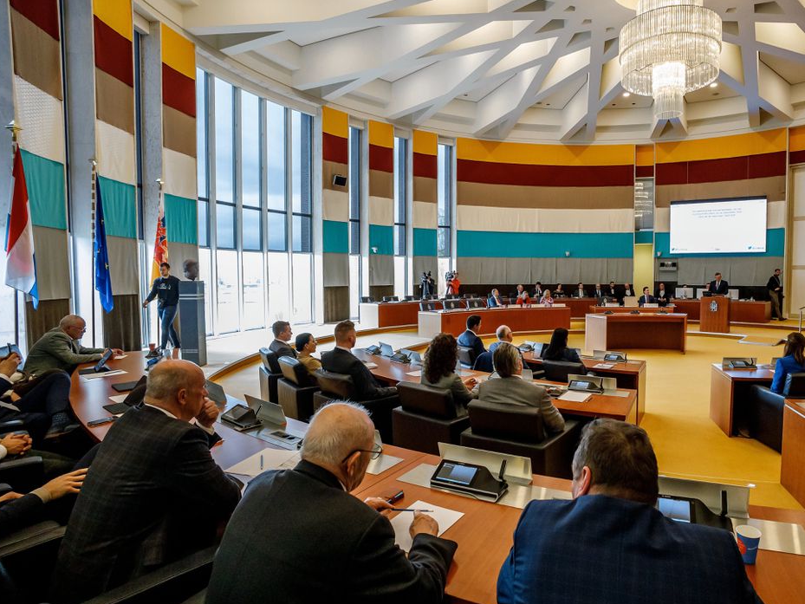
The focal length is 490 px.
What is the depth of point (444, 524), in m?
1.803
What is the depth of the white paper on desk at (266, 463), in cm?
227.9
